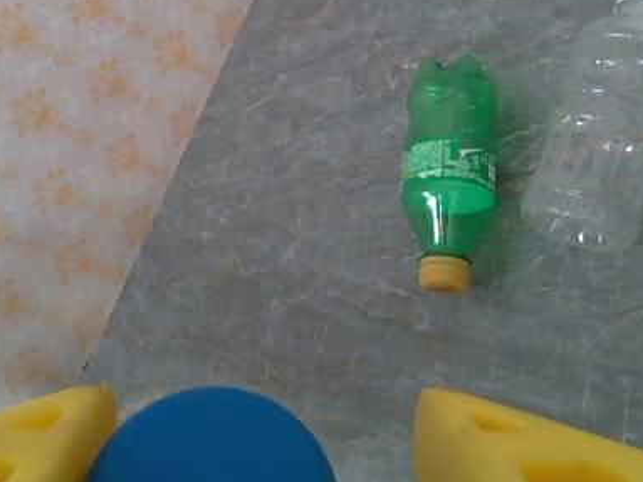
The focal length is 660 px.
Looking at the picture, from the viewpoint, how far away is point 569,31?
1.498 ft

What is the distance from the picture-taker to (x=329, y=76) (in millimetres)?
615

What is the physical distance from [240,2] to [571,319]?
61.3cm

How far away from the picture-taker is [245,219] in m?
0.634

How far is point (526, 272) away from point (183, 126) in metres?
0.527

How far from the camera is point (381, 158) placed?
0.539 meters

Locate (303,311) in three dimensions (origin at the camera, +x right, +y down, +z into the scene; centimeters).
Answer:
(-1.6, 5.6, 54.6)

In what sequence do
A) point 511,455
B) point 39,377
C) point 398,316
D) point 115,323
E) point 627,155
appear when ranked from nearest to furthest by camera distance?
point 511,455
point 627,155
point 398,316
point 115,323
point 39,377

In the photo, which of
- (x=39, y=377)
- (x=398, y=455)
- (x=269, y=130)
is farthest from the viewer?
(x=39, y=377)

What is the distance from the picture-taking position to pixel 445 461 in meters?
0.087

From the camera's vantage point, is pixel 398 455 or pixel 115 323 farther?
pixel 115 323

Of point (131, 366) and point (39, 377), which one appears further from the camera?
point (39, 377)

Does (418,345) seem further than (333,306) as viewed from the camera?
No

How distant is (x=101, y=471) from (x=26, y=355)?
2.539 feet

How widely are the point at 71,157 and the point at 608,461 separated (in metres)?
0.749

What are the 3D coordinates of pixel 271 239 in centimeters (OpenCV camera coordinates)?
(-4.7, -0.2, 60.0)

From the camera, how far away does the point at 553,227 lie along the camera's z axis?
1.269 feet

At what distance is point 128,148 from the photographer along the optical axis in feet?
2.571

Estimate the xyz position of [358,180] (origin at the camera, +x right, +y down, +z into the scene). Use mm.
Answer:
(30, -51, 549)

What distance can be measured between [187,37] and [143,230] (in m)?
0.251

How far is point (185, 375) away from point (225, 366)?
0.056 metres

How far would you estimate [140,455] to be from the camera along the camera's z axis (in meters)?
0.076

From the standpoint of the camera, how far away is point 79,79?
2.369ft
